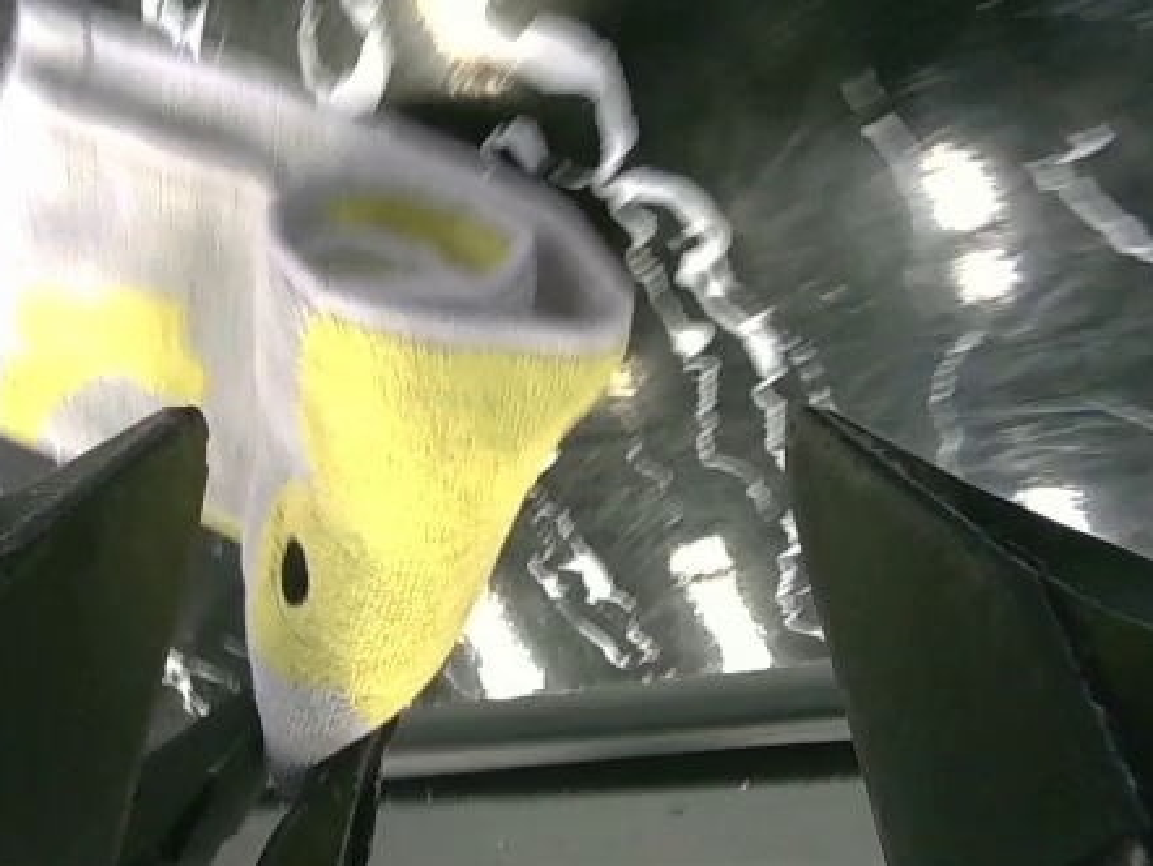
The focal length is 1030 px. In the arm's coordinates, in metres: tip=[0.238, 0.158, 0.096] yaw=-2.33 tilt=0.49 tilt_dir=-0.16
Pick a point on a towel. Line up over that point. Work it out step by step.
Towel: at (387, 316)
Going straight down, the gripper lands at: (613, 219)
Error right in the picture: about -0.028 m
Error up in the picture: about 0.002 m
Picture right, in the arm's axes = (cos(yaw), sin(yaw)) = (cos(-2.33), sin(-2.33)) = (-0.688, -0.725)
Picture up, in the arm's axes = (-sin(yaw), cos(yaw)) = (0.725, -0.688)
Move = error right * picture right + error up * picture up = -0.028 * (-0.688, -0.725) + 0.002 * (0.725, -0.688) = (0.021, 0.019) m
Goal = tip + move = (0.238, 0.158) + (0.021, 0.019) = (0.259, 0.177) m
Distance to move = sqrt(0.021^2 + 0.019^2) = 0.028 m
Lined up before moving (within 0.02 m)? 0.028 >= 0.02, so no
